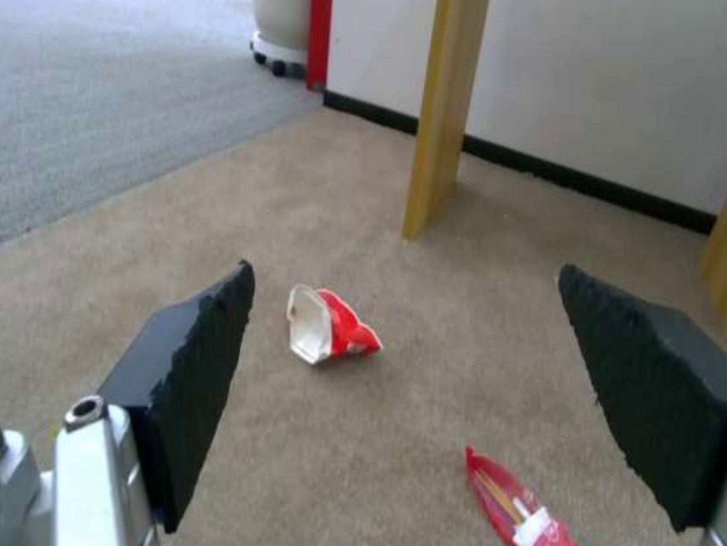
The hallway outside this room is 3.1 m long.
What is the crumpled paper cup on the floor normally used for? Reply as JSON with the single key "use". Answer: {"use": "holding drinks"}
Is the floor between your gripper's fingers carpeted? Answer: Yes, the floor there is carpeted.
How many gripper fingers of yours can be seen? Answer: Two of my gripper fingers can be seen.
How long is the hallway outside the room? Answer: 3.1 m long
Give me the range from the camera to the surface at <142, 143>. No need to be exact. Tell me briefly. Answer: 1.12 m, roughly.
